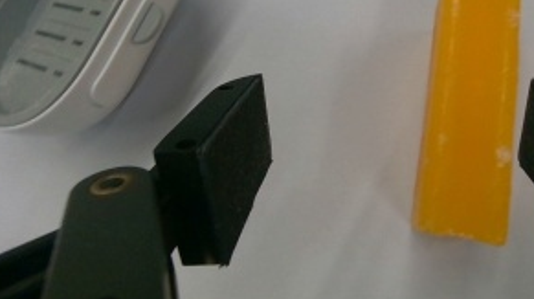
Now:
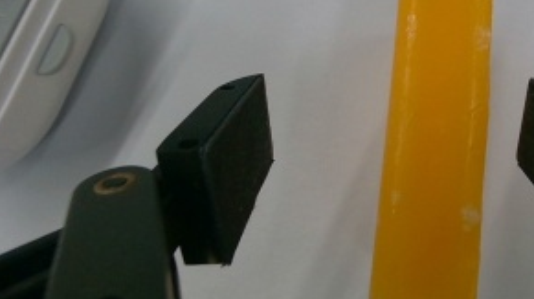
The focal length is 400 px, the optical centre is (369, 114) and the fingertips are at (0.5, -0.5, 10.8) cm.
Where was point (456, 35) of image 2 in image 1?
[491, 16]
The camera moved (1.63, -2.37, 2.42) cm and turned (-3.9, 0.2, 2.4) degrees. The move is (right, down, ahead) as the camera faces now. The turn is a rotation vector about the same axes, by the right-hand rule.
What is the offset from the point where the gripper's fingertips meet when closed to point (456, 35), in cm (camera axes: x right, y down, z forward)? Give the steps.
Same point in image 1: (491, 16)
Lens distortion: small
With the camera's turn undone = (491, 16) rotated by (3.9, -0.2, -2.4) degrees = (487, -18)
Disparity in y = -18 - 35 = -53 px
Pixels from centre = -18 - 114 = -132 px
Depth = (focal length * move down - pixels from centre * move ahead) / disparity = (400 * (-2.37) - (-132) * 2.42) / (-53) = (-948 - (-319.44)) / (-53) = -628.56 / (-53) = 11.9 cm
Right of the camera = (x - centre x) * depth / focal length = (456 - 369) * 11.9 / 400 = 2.6 cm
Down from the camera = (y - centre y) * depth / focal length = (35 - 114) * 11.9 / 400 = -2.4 cm
Offset = (right, down, depth) - fingertips = (2.6, -2.4, 11.9) - (0.5, -0.5, 10.8) = (2.1, -1.9, 1.1) cm
Is that point where the fingertips would close? no
